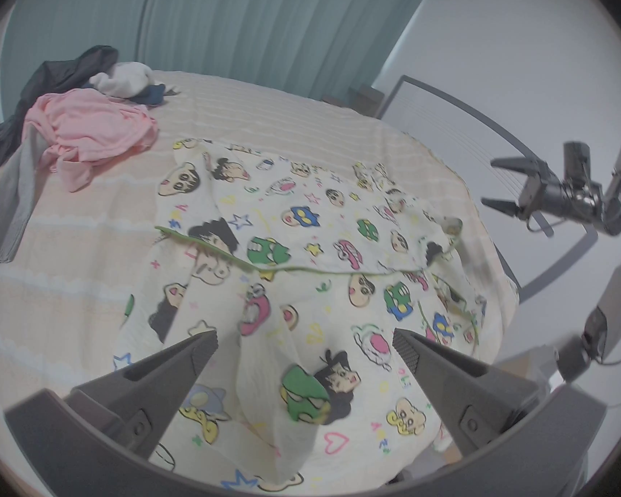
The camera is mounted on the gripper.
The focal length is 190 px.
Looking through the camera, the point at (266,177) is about 28.3 cm away.
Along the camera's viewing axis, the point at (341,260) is 23.1 cm out.
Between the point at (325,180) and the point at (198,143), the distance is 22.9 cm.
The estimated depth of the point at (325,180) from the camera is 34.5 cm.
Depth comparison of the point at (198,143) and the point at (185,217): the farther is the point at (198,143).
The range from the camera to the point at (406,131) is 102.2 cm.
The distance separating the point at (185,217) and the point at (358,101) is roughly 171.1 cm.
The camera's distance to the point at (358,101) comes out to 127.2 cm.
